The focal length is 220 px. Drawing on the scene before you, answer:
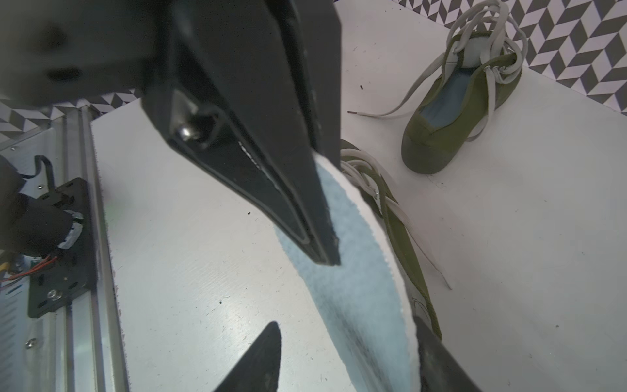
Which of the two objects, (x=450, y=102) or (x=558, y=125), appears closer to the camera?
(x=450, y=102)

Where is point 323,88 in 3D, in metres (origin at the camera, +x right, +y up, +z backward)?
(0.001, 0.034, -0.070)

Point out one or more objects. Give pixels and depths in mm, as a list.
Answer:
- insole (360, 288): 83 mm

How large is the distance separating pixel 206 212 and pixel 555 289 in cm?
41.6

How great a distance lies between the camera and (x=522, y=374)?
19.2cm

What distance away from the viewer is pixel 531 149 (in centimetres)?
30.6

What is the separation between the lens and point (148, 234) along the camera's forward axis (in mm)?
301

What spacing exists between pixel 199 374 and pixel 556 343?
0.342 meters

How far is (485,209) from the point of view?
10.54 inches

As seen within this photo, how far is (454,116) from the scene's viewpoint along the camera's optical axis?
270 millimetres

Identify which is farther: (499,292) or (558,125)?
(558,125)

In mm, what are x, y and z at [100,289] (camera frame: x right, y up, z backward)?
(-281, -105, -278)

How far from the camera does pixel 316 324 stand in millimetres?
234

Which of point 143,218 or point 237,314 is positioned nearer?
point 237,314

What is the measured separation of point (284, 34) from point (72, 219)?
0.445m

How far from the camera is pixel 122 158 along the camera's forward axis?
37.8 centimetres

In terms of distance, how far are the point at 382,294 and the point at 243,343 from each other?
0.710 feet

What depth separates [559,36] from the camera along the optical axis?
324 mm
